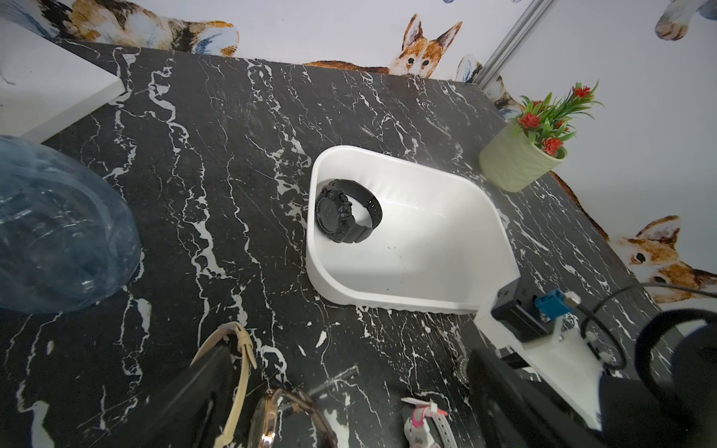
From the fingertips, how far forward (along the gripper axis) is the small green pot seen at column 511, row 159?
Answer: The axial distance from the jaws to the small green pot seen at column 511, row 159 is 35.1cm.
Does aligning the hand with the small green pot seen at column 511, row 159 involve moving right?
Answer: yes
